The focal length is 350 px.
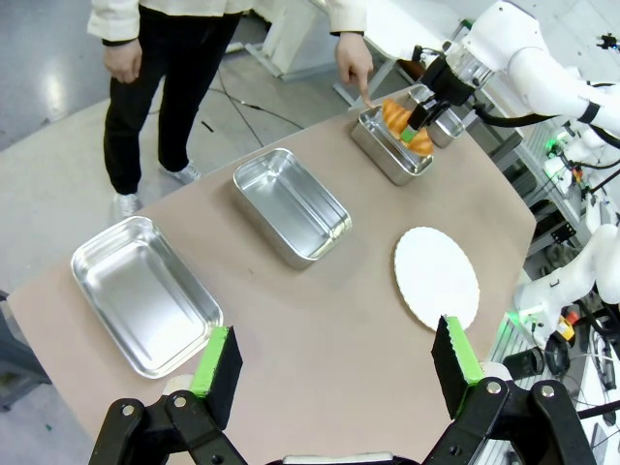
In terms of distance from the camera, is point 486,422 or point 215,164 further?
point 215,164

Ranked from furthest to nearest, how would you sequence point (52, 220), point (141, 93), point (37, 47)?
point (37, 47), point (52, 220), point (141, 93)

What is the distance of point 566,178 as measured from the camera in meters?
1.572

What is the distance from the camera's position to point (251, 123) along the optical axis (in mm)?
1806

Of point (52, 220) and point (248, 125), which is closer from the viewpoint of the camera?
point (52, 220)

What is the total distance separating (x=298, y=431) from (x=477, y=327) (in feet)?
1.528

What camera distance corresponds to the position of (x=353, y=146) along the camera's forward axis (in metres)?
0.756

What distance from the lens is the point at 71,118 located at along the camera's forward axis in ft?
4.351

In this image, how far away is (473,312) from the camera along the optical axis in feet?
2.242

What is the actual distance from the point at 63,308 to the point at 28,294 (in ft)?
0.186

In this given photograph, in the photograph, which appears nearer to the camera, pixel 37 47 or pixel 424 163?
pixel 424 163

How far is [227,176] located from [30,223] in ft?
3.497

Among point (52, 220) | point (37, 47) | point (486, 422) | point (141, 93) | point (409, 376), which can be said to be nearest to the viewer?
point (486, 422)

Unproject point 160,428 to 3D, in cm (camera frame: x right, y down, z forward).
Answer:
(-4.4, 5.7, 8.7)

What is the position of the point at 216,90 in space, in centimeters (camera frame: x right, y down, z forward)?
(-52.4, -82.7, 181.1)

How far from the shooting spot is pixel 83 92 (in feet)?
4.652

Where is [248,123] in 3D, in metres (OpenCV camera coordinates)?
(-0.328, -0.612, 1.797)

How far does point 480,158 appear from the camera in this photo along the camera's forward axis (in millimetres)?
1046

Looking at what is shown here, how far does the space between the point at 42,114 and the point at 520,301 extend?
2133 millimetres

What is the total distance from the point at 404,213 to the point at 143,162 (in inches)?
47.26

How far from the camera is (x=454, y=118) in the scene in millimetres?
929

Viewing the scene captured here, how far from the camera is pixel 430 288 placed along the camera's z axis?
0.660m

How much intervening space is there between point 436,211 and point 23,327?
834 mm
